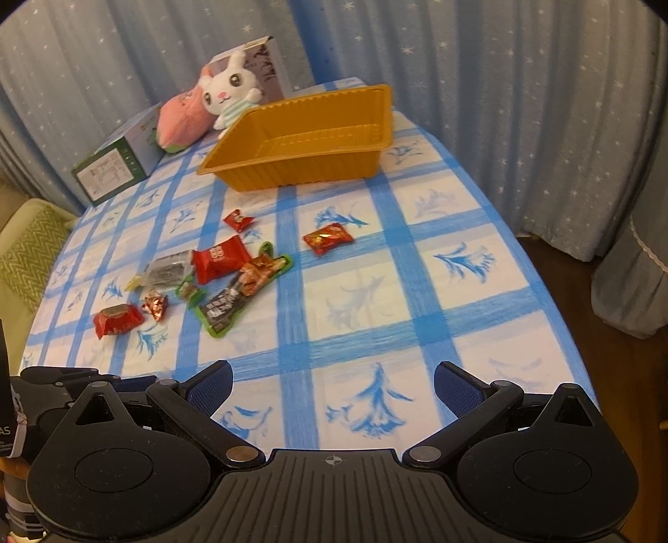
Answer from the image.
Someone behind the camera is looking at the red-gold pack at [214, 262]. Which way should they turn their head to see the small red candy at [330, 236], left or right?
Right.
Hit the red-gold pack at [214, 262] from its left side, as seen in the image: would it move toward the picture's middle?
Yes.
